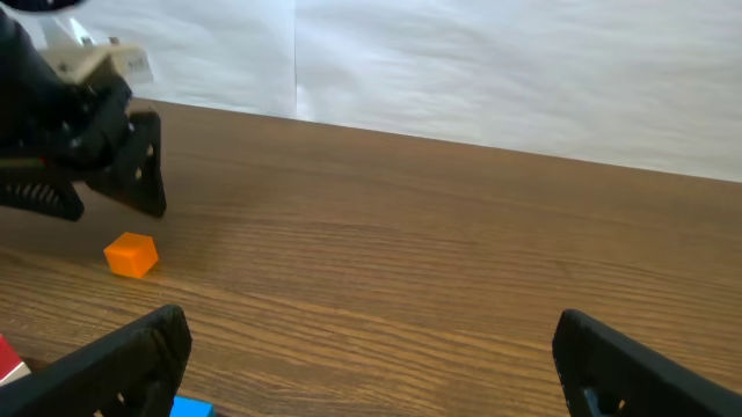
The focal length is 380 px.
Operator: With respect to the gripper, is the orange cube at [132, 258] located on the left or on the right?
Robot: I'd say left.
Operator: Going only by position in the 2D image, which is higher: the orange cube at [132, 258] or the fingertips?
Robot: The orange cube at [132, 258] is higher in the 2D image.
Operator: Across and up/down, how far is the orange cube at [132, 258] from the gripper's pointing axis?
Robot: Go 0.202 m to the left and 0.110 m down.
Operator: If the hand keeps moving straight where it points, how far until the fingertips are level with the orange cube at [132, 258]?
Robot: It's 0.183 m.
